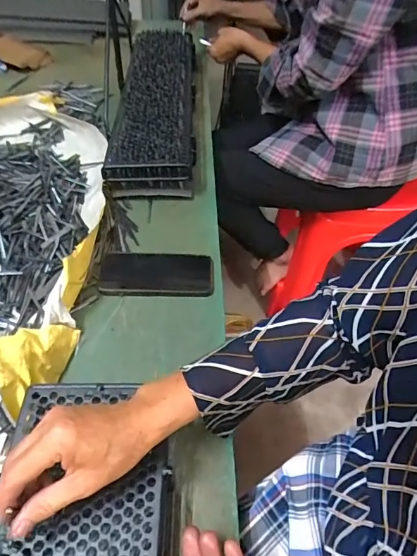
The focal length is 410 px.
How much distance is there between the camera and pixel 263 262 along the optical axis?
1.234 metres

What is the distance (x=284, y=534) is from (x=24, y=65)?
4.052 ft

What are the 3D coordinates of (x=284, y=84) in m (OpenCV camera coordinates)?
(0.160, -0.411, 0.861)

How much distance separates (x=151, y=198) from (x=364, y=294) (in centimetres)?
48.2

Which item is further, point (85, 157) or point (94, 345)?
point (85, 157)

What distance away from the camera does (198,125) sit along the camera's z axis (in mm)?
935

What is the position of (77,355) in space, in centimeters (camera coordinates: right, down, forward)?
(-16.6, 9.8, 51.9)

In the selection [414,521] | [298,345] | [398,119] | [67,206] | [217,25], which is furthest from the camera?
[217,25]

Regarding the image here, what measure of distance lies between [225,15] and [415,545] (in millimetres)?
1206

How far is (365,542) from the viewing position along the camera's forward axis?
1.176 ft

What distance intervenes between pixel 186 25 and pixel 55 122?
1.703 ft

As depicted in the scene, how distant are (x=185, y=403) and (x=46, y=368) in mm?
209

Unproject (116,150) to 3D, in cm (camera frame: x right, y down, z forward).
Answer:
(-15.8, -21.8, 70.0)

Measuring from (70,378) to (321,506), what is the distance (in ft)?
1.039

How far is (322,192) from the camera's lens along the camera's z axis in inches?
35.79

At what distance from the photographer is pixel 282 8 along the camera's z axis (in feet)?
3.653

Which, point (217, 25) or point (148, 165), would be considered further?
point (217, 25)

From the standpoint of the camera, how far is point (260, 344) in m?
0.376

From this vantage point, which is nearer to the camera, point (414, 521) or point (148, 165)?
point (414, 521)

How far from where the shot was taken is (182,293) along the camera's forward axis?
589 mm

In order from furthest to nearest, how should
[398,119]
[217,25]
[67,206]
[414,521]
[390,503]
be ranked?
1. [217,25]
2. [398,119]
3. [67,206]
4. [390,503]
5. [414,521]

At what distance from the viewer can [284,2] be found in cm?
109.1

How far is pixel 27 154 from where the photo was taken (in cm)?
72.5
